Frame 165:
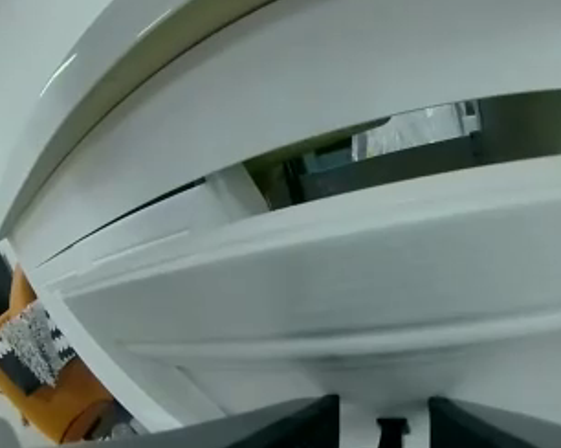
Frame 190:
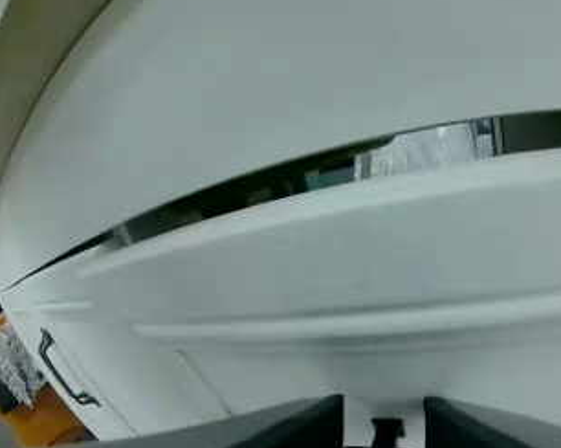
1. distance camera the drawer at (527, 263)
54 millimeters.
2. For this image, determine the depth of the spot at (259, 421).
85 millimeters.
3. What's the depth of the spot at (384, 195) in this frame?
74 millimeters.
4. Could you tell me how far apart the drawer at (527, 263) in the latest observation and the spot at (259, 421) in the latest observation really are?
101 millimeters.
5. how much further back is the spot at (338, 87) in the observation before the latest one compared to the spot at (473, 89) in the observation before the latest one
36 millimeters.
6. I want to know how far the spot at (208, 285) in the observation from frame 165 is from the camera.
101 millimeters.
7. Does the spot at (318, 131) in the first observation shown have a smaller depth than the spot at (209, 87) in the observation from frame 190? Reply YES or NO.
NO.
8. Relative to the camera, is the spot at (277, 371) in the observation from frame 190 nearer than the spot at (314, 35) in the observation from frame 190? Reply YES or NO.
NO.
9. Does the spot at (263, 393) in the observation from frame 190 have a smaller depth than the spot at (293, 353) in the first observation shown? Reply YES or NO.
NO.
